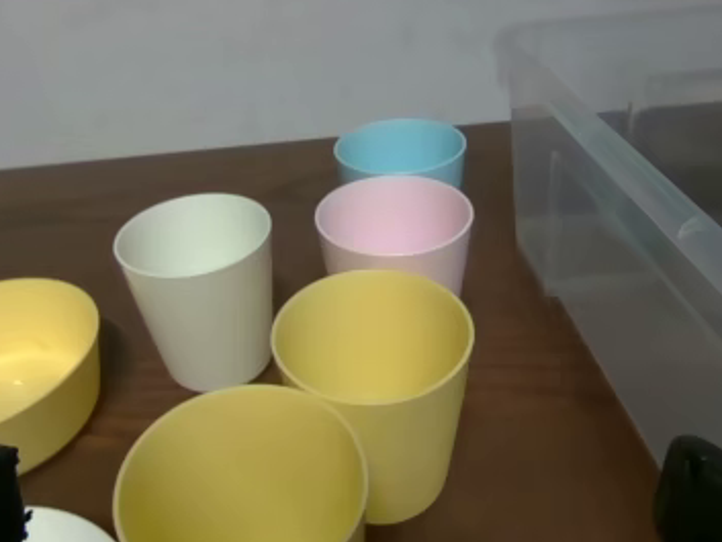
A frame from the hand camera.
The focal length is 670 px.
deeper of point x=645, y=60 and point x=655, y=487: point x=645, y=60
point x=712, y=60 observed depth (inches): 16.0
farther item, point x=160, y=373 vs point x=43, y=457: point x=160, y=373
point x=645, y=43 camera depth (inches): 15.7
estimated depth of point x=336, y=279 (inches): 11.1
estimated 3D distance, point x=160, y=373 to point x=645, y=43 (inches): 13.4
